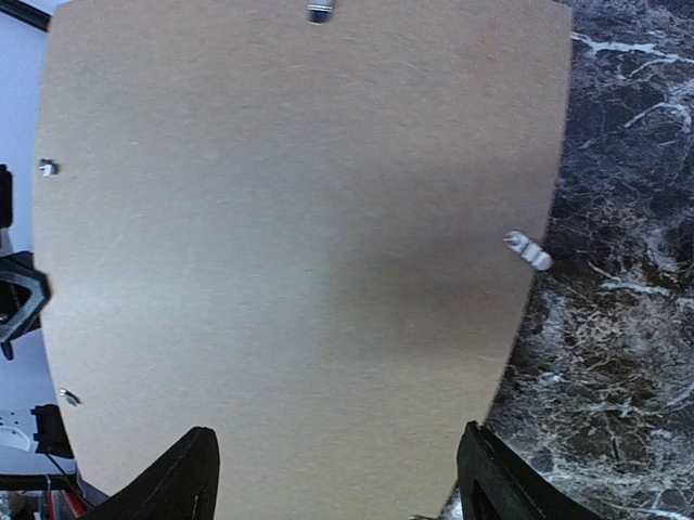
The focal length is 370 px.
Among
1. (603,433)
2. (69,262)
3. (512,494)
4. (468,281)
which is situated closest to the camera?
(512,494)

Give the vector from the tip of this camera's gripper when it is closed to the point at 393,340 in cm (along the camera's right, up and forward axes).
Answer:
(2.5, 1.6, 6.9)

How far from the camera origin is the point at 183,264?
17.9 cm

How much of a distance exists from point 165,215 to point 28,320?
162 mm

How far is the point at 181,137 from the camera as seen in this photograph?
0.549ft

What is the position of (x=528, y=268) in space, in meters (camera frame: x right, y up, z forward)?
(0.080, -0.003, 0.142)

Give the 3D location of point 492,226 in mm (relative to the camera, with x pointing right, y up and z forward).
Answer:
(64, 14, 144)

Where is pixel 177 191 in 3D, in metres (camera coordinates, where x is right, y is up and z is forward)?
(-0.080, 0.035, 0.173)

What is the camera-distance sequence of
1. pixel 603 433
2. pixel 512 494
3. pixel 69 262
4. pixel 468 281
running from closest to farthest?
pixel 512 494
pixel 468 281
pixel 603 433
pixel 69 262

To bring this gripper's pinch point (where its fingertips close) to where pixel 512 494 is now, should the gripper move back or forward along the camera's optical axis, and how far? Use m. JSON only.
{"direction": "back", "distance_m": 0.033}

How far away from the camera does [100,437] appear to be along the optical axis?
0.752ft

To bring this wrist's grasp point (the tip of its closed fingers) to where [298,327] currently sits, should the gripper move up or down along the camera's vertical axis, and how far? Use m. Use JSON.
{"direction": "up", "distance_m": 0.020}

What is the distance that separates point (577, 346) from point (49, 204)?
35.6 centimetres

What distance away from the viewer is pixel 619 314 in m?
0.184

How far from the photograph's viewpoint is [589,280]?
20.1 cm

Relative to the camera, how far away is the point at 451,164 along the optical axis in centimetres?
14.3

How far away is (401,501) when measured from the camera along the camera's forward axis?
0.596 ft

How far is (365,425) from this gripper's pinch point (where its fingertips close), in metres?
0.088

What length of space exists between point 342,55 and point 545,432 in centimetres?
24.4

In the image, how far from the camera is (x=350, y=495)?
18.8 centimetres

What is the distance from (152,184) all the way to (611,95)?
0.314 metres

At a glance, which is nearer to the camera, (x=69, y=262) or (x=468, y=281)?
(x=468, y=281)

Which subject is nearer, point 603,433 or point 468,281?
point 468,281

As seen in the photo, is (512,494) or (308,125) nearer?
(512,494)

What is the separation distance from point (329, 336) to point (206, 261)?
7.0cm

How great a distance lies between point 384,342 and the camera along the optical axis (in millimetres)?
164

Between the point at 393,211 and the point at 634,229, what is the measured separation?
0.569ft
